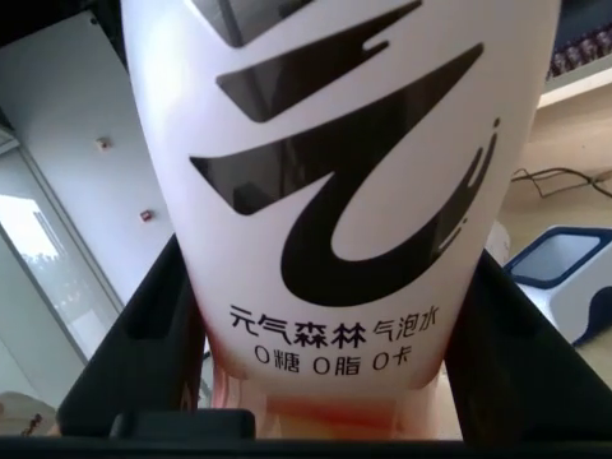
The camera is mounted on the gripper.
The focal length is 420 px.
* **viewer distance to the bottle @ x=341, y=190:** 2.3 inches.
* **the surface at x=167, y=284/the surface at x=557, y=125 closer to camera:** The surface at x=167, y=284.
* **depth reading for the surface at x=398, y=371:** 3.2 inches.
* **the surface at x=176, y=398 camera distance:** 2.7 inches.
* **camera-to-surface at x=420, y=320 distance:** 3.0 inches.
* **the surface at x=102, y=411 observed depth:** 2.5 inches.
